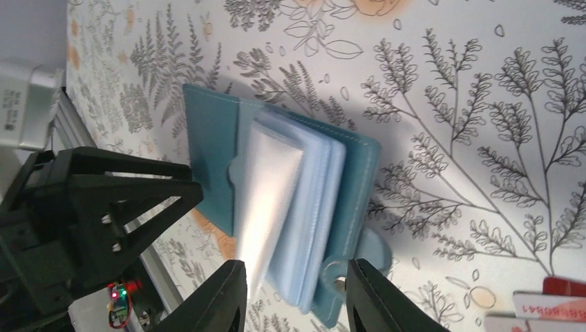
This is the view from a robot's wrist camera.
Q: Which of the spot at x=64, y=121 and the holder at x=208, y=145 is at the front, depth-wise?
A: the holder at x=208, y=145
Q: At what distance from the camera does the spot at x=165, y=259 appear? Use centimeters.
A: 32.0 centimeters
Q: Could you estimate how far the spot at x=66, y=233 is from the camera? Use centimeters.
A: 16.3 centimeters
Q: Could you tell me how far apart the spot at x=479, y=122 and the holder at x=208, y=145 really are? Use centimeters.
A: 16.8 centimeters
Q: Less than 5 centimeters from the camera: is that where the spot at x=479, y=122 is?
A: nope
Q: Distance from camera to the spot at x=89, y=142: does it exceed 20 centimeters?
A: yep
